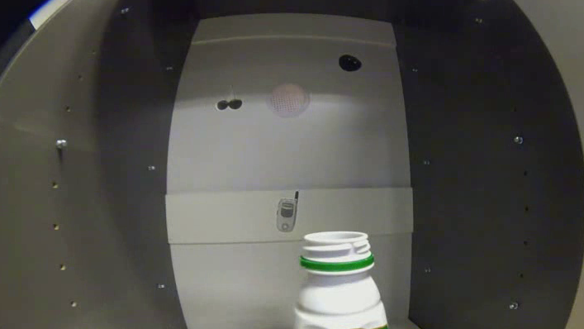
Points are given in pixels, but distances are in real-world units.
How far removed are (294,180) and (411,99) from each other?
0.739ft

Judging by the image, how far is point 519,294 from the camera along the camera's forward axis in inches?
5.16

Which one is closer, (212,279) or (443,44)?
(443,44)

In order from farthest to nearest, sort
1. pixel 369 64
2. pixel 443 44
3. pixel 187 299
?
1. pixel 369 64
2. pixel 187 299
3. pixel 443 44

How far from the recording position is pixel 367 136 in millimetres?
385

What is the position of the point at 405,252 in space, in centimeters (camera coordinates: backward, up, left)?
(-34.4, -14.5, -16.9)

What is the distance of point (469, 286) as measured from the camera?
0.660 feet

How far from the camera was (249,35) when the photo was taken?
410 mm

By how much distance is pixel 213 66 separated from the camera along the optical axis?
0.392 metres

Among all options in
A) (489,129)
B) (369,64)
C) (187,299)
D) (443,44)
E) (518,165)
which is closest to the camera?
(518,165)

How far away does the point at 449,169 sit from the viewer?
26.7 cm

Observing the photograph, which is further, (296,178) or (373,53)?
(373,53)

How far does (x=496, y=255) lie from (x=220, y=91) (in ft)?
1.384

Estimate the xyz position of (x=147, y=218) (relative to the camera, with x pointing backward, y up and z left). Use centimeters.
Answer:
(-28.4, -6.4, 18.0)

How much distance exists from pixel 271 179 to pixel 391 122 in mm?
212

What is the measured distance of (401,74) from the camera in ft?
1.306

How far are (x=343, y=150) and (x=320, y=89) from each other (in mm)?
116

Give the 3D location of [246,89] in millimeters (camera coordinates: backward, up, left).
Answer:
(-386, 130, 71)

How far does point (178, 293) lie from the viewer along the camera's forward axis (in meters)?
0.316

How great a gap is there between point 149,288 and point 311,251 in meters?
0.249

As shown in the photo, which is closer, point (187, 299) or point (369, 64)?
point (187, 299)

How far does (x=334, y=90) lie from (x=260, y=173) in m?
0.183

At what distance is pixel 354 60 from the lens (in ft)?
1.360
